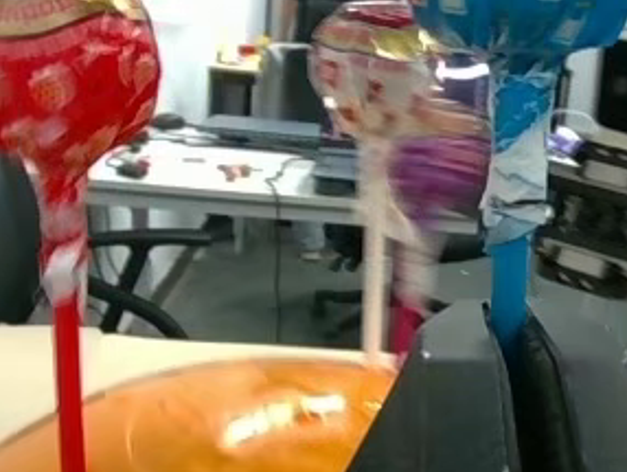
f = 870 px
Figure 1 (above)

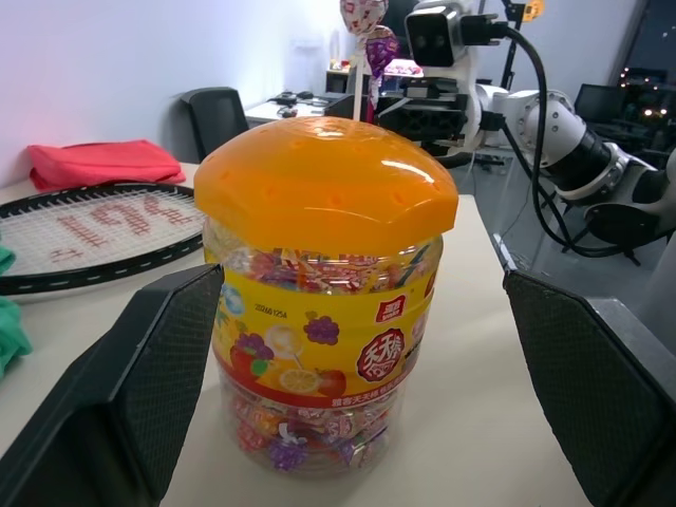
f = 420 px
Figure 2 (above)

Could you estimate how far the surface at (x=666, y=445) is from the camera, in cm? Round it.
About 6 centimeters.

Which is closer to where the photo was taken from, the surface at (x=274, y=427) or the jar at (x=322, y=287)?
Should be the jar at (x=322, y=287).

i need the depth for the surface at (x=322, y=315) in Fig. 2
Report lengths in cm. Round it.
It's roughly 18 centimeters from the lens.

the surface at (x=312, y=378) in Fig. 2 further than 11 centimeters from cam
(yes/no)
yes

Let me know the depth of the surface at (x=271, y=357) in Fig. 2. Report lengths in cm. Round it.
19 centimeters.

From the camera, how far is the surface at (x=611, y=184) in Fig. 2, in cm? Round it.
About 39 centimeters from the camera.

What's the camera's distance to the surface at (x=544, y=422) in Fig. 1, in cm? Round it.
7 centimeters.

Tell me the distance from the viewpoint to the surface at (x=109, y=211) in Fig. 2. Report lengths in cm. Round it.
Roughly 58 centimeters from the viewpoint.

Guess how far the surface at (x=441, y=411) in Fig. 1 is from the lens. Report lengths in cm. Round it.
I'd estimate 7 centimeters.

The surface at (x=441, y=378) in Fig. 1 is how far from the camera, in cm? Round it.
7 centimeters.

